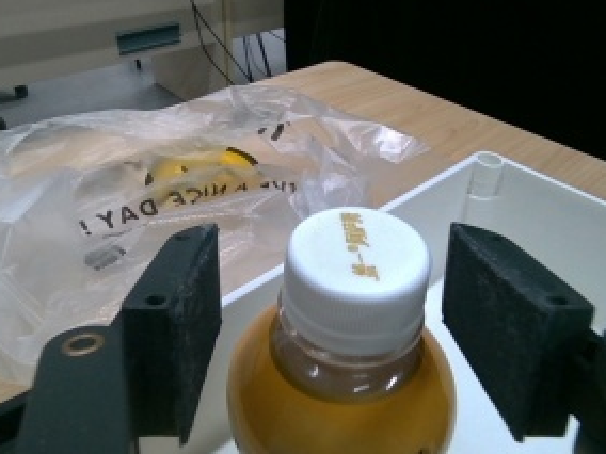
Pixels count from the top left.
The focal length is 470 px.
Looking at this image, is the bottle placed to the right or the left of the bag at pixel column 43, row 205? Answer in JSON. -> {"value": "right"}
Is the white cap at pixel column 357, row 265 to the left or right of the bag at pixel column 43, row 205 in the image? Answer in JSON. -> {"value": "right"}
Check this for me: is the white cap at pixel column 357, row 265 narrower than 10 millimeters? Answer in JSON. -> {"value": false}
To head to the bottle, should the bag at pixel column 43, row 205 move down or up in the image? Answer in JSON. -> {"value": "down"}
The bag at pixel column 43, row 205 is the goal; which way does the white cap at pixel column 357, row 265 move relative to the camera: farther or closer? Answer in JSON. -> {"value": "farther"}
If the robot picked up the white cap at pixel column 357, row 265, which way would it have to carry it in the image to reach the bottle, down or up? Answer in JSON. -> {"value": "down"}
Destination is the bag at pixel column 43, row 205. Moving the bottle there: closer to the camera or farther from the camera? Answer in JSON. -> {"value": "farther"}
